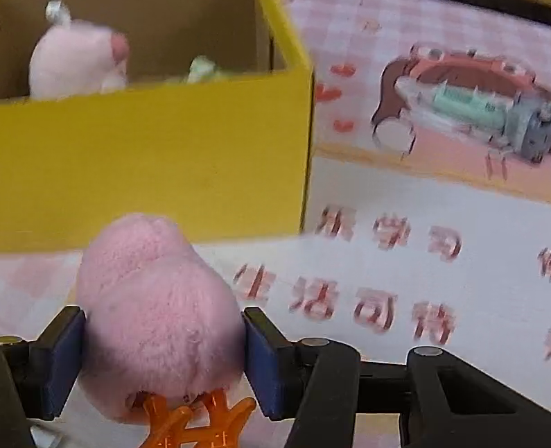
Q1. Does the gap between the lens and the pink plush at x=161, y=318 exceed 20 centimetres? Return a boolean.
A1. false

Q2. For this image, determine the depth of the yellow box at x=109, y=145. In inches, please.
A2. Roughly 10.1 inches.

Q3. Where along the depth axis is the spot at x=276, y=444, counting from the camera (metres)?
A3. That's 0.235 metres.

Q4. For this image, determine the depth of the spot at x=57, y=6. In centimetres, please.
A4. Estimated at 29.7 centimetres.

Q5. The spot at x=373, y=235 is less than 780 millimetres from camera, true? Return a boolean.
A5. true

